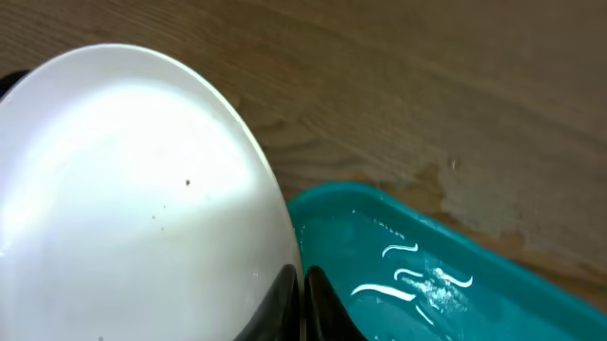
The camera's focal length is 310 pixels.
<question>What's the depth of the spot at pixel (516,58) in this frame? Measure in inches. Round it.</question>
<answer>9</answer>
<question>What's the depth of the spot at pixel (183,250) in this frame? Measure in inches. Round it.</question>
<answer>4</answer>
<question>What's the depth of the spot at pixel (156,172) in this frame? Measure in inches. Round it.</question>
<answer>4</answer>
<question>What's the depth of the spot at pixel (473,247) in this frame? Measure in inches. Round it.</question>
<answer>7</answer>
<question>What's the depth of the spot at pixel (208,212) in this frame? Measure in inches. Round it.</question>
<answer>4</answer>
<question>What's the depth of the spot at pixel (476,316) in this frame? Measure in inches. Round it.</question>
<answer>7</answer>
